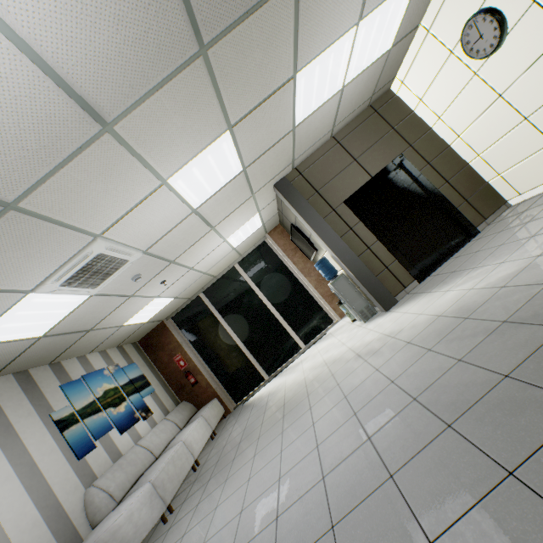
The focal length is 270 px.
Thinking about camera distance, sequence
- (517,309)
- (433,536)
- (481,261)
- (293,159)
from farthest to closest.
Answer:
(293,159), (481,261), (517,309), (433,536)

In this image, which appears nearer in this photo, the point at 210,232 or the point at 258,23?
the point at 258,23

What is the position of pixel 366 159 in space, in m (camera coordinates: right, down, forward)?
(1.91, -2.23, 5.43)

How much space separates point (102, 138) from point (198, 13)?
1.20m

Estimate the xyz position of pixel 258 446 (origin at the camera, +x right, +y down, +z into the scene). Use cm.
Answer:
(-19, 252, 390)

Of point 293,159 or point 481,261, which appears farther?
point 293,159

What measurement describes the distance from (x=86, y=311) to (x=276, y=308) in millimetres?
4829

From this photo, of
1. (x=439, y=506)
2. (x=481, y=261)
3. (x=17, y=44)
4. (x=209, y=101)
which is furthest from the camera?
(x=481, y=261)

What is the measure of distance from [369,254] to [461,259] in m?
1.47

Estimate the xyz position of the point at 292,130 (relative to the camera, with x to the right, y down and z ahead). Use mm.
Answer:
(326, -2213, 4254)

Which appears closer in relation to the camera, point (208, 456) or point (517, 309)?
point (517, 309)

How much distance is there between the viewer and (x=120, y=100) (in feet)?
6.86

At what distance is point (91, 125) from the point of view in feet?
6.86

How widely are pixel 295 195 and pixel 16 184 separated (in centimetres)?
422

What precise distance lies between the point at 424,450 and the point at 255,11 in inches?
139

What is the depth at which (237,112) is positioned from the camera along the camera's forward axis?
10.1 feet

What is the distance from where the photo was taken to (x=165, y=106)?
239 cm

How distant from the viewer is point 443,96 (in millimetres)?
4770

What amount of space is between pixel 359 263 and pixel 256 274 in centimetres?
373

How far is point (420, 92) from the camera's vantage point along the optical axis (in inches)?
200

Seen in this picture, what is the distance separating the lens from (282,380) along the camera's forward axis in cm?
638

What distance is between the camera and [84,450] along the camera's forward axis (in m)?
4.52

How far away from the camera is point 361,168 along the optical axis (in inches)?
213
